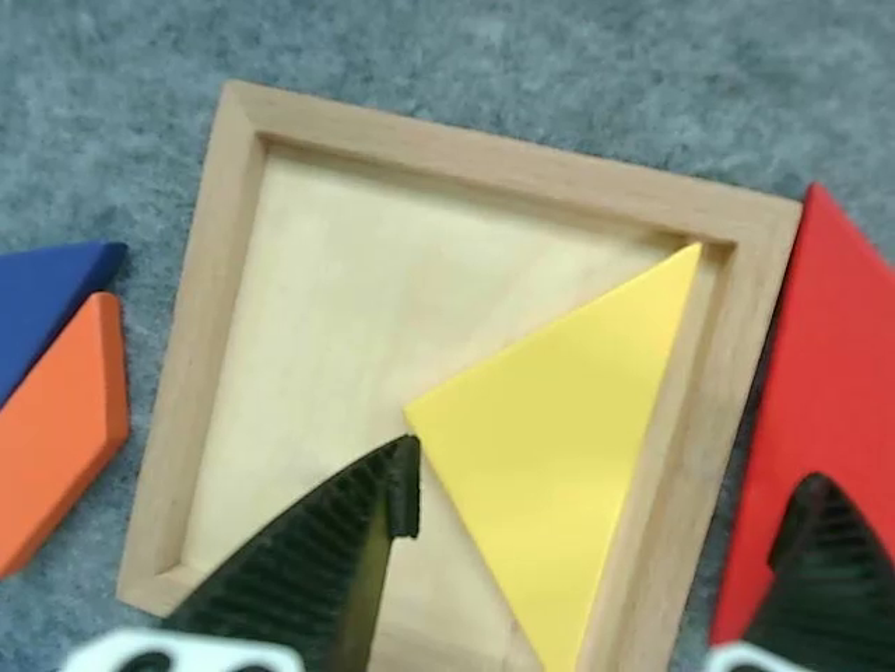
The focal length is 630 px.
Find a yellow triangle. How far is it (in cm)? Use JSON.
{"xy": [560, 436], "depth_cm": 12.6}
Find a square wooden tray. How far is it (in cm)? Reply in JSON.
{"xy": [225, 280], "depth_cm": 14.2}
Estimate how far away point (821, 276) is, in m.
0.117
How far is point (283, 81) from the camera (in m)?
0.143
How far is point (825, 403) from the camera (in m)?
0.116
